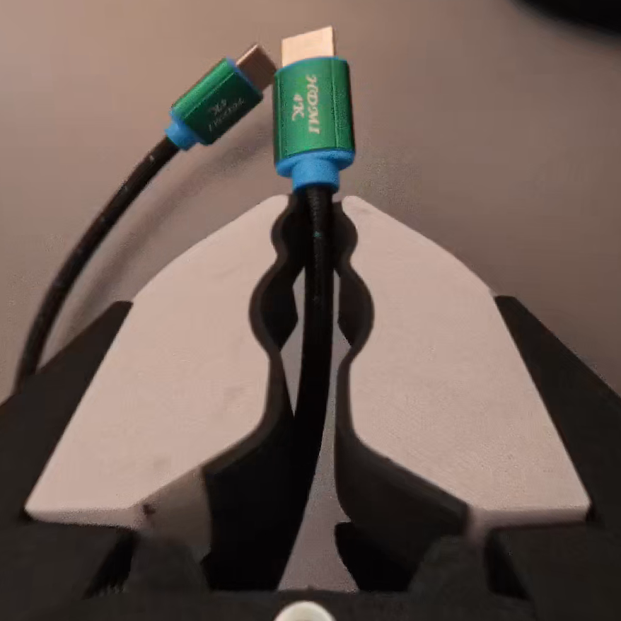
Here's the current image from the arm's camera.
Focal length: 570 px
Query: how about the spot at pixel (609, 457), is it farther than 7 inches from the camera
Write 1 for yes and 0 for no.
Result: 0
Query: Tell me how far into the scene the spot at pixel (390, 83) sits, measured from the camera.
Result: 7.7 inches
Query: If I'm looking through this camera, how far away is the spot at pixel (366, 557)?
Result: 8.1 inches
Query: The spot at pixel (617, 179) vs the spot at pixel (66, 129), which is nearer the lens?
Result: the spot at pixel (617, 179)
